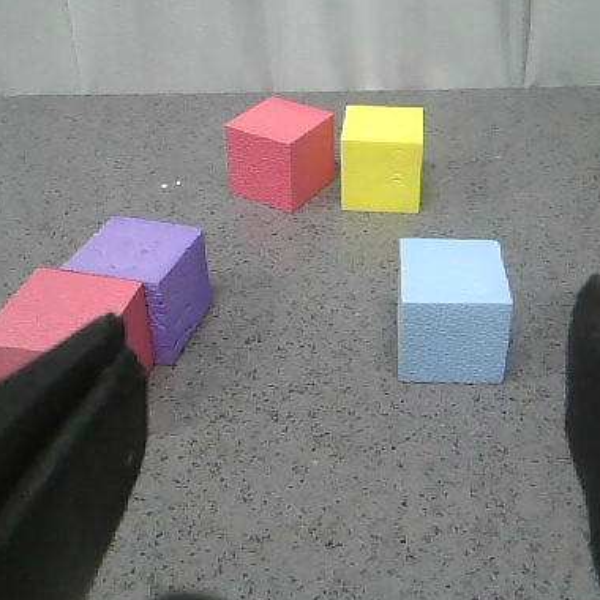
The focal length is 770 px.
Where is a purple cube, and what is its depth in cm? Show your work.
Location: (153, 253)
Edge pixels: (106, 223), (201, 319)
Apparent size = √((201 − 106)² + (319 − 223)²) = 135 px
Actual size ≈ 8.1 cm
Distance = focal length × actual size ÷ apparent size = 770 × 8.1 ÷ 135 = 46.2 cm
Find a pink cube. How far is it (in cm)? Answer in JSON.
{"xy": [280, 142], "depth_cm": 56.0}
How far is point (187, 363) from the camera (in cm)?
45.0
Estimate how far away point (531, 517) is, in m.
0.37
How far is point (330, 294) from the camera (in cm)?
50.7
